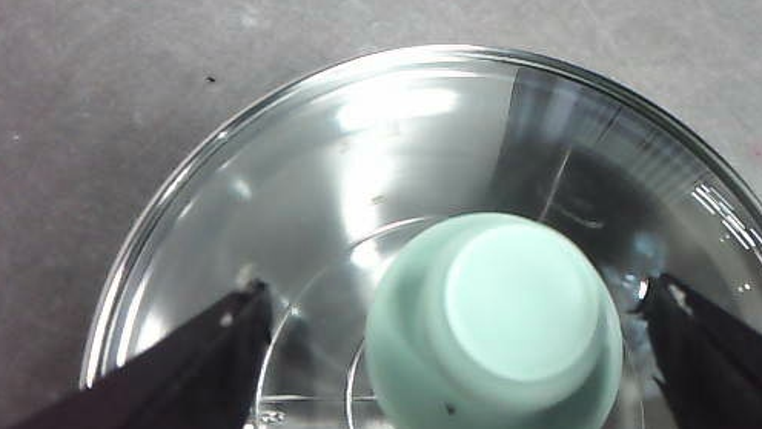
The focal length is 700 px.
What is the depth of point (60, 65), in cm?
33.3
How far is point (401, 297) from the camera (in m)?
0.13
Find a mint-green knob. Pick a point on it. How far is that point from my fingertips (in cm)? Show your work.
Where the fingertips would meet: at (465, 299), depth ≈ 12.3 cm
Mint-green knob: at (496, 339), depth ≈ 11.2 cm
Ahead = object depth − fingertip depth = 11.2 − 12.3 = -1.1 cm
Right of the fingertips ≈ 0.5 cm
Down from the fingertips ≈ 0.4 cm
Distance = √(ahead² + right² + down²) = √((-1.1)² + 0.5² + 0.4²) = 1.3 cm
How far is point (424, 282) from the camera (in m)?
0.12
